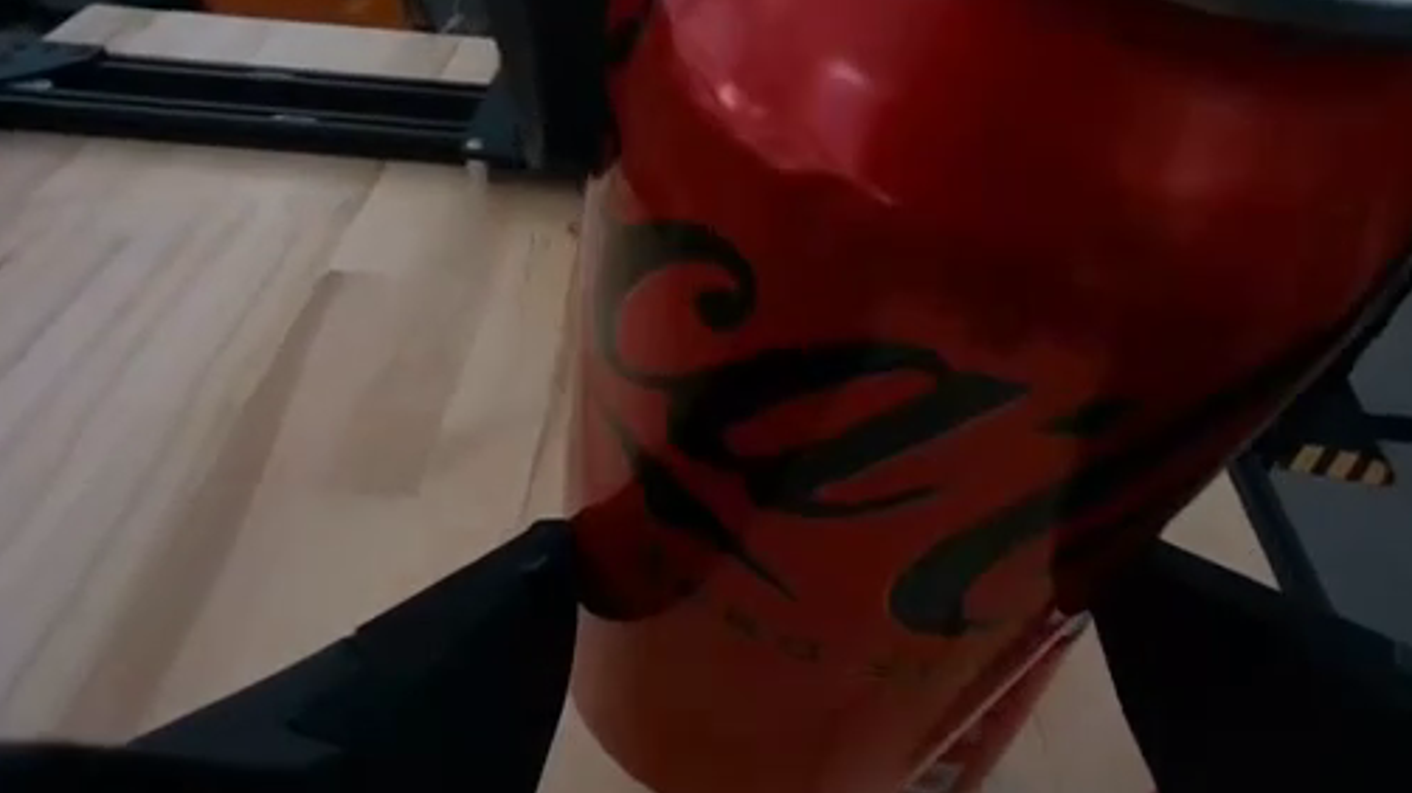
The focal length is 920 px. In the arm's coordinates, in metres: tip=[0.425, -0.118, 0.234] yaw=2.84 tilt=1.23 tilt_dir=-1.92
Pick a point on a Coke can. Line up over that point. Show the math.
Coke can: at (1011, 203)
Where the gripper would land: below the picture
Gap right in the picture ≈ -0.001 m
Gap up in the picture ≈ -0.021 m (as if seen from straight overhead; perspective puts the point's pixel above the landing spot)
Picture right, in the arm's axes = (cos(yaw), sin(yaw)) = (cos(2.84), sin(2.84)) = (-0.955, 0.297)
Picture up, in the arm's axes = (-sin(yaw), cos(yaw)) = (-0.297, -0.955)
Move = gap right × picture right + gap up × picture up = -0.001 × (-0.955, 0.297) + (-0.021) × (-0.297, -0.955) = (0.007, 0.020) m
Goal = tip + move = (0.425, -0.118) + (0.007, 0.020) = (0.432, -0.098) m
Distance to move = √(0.007² + 0.020²) = 0.021 m
Lined up already (within 0.02 m)? 0.021 ≥ 0.02, so no
